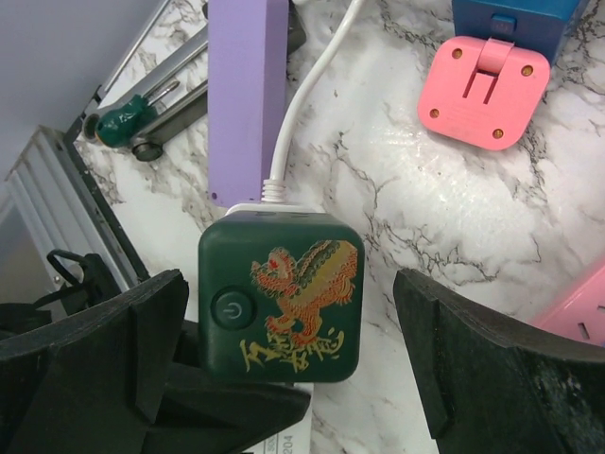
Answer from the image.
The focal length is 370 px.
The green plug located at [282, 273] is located 2.9 cm from the end effector's fingertips.
